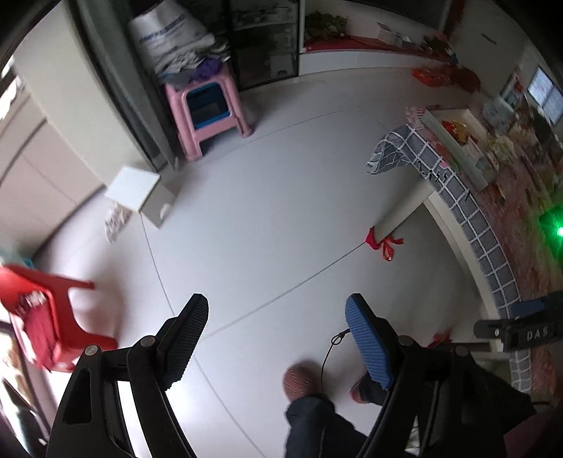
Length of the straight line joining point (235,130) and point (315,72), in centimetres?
Close to 85.8 centimetres.
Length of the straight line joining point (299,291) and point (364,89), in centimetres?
Close to 155.7 centimetres.
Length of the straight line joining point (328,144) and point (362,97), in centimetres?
Close to 66.6 centimetres.
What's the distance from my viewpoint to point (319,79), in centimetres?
Maybe 130.8 centimetres.
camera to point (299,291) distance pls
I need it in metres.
I'd estimate 0.783 metres.
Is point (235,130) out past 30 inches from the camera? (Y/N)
Y
